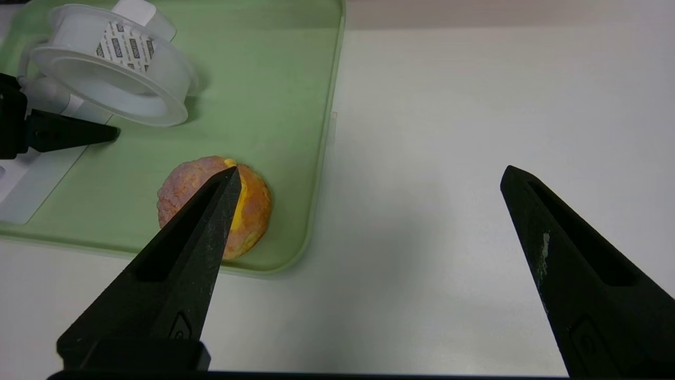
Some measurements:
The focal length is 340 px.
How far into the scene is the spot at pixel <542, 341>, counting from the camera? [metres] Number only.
0.214
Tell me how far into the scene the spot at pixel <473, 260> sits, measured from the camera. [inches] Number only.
9.3
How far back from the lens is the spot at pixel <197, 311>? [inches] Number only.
3.2
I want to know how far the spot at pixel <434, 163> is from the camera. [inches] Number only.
10.2
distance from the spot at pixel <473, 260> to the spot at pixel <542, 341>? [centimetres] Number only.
6.3
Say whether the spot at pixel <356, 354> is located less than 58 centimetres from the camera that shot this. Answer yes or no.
yes
